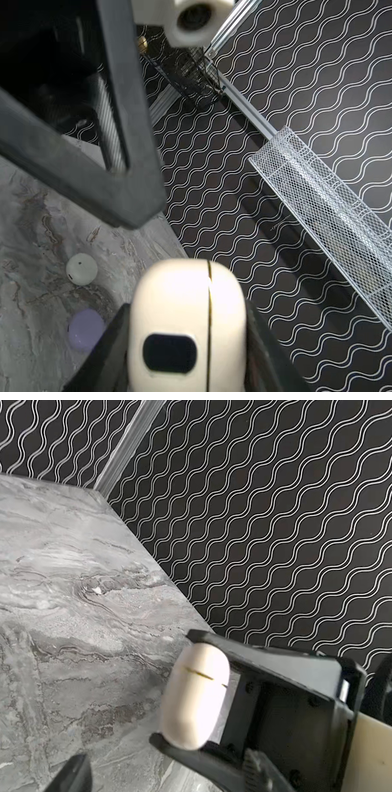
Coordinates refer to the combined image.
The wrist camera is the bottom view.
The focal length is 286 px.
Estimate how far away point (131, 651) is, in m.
0.524
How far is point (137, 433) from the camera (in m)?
0.827
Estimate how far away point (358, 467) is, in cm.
61.4
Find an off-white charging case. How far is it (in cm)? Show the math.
Pixel: (195, 695)
Opposite edges: (166, 687), (222, 705)
Span in pixels = √((222 − 166)² + (705 − 687)²) = 59 px
True span ≈ 2.5 cm
Distance = focal length × true span / span in pixels = 286 × 2.5 / 59 = 12.1 cm
